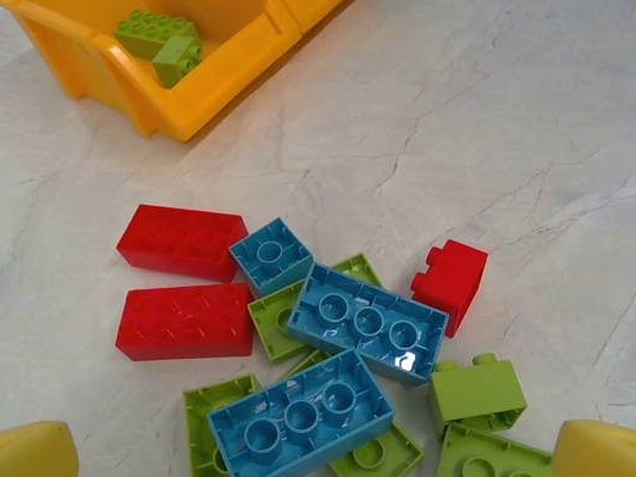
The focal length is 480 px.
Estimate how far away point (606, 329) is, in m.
0.22
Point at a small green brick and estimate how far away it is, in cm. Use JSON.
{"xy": [372, 469], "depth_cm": 19.2}
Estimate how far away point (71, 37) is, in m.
0.29
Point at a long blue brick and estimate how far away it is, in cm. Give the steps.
Location: (294, 426)
Endpoints: (225, 461), (378, 384)
Span in pixels = sqrt((378 - 225)**2 + (461 - 384)**2) = 171 px
Physical span ~ 6.3 cm
Depth = focal length * physical span / span in pixels = 480 * 6.3 / 171 = 17.7 cm
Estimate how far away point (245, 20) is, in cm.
34.8
